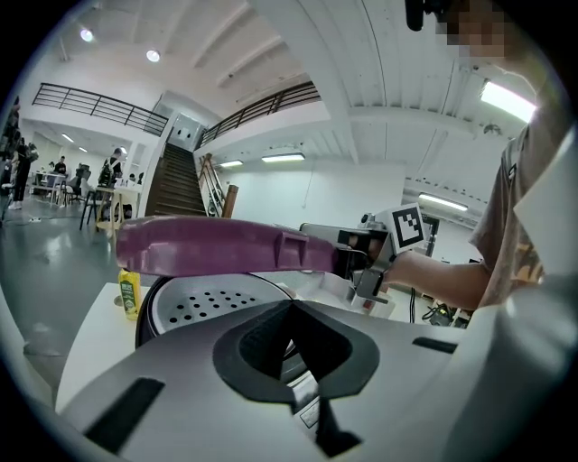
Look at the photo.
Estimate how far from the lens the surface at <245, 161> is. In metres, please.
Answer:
About 4.343 metres.
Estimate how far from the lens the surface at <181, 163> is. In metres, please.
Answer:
About 3.481 metres.
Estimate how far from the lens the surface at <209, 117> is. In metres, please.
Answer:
About 4.738 metres.
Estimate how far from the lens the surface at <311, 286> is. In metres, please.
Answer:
About 2.124 metres.
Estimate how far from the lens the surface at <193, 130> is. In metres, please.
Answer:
About 5.242 metres.
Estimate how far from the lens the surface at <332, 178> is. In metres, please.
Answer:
About 2.772 metres.
